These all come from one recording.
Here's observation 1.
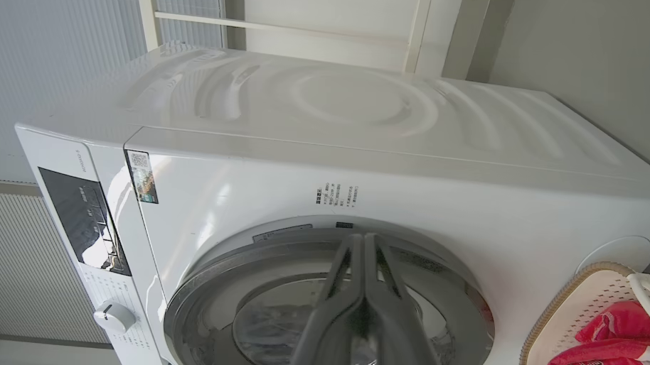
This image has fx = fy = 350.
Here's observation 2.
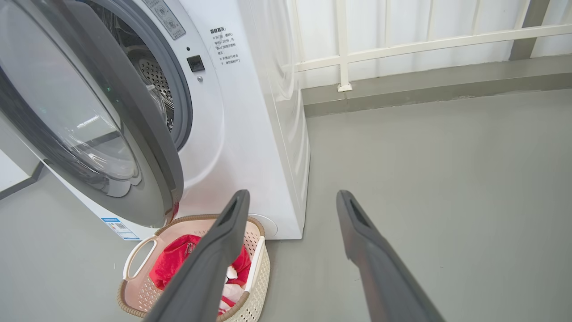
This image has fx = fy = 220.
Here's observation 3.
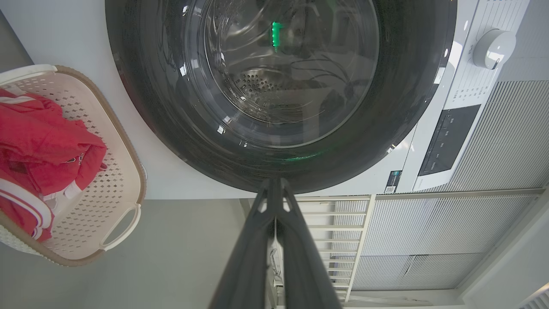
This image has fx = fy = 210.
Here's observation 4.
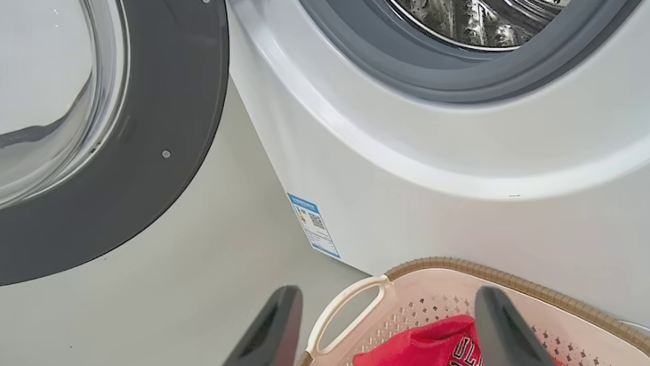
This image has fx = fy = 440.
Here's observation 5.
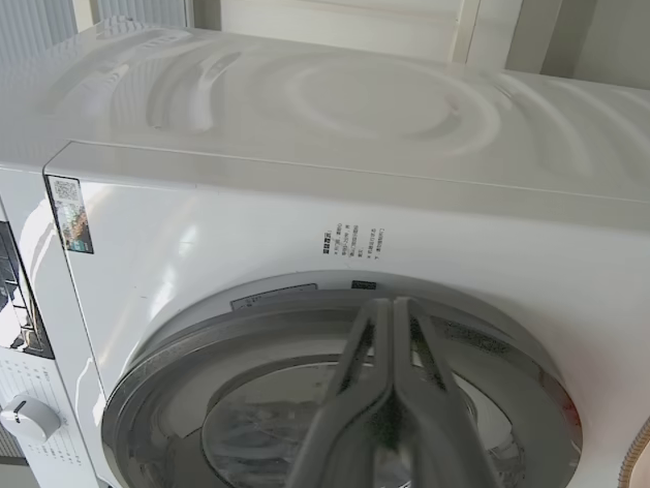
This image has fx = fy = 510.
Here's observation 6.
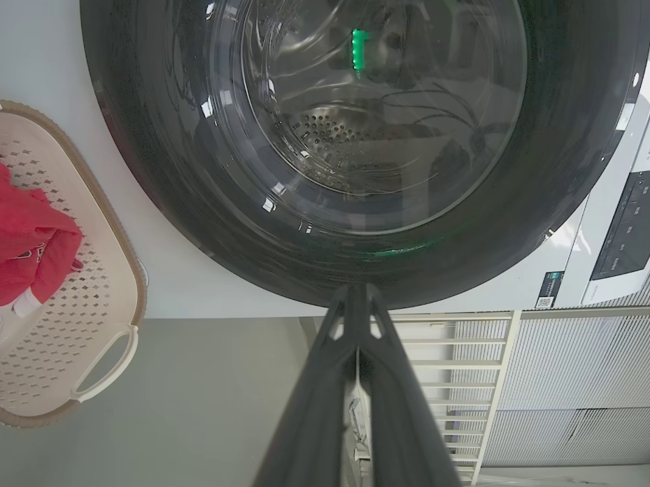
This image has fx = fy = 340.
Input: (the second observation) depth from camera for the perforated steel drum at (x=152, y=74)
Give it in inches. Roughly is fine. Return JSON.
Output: {"answer_in": 15}
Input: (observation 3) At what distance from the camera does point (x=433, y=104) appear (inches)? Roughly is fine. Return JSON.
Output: {"answer_in": 15}
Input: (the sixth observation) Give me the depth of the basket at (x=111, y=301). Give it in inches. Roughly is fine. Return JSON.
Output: {"answer_in": 20}
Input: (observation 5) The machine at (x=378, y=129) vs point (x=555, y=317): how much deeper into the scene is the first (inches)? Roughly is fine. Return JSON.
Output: {"answer_in": 4}
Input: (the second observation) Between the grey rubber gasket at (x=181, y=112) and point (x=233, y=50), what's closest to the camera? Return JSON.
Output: {"answer": "point (x=233, y=50)"}
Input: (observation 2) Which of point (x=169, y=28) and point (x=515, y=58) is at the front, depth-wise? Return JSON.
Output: {"answer": "point (x=169, y=28)"}
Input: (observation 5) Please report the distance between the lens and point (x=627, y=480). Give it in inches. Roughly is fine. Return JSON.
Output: {"answer_in": 20}
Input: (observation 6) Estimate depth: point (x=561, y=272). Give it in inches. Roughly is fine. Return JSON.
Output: {"answer_in": 17}
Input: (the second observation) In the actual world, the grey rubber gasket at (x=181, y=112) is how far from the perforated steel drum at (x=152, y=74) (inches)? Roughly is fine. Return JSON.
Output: {"answer_in": 3}
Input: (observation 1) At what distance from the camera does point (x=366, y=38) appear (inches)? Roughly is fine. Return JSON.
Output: {"answer_in": 51}
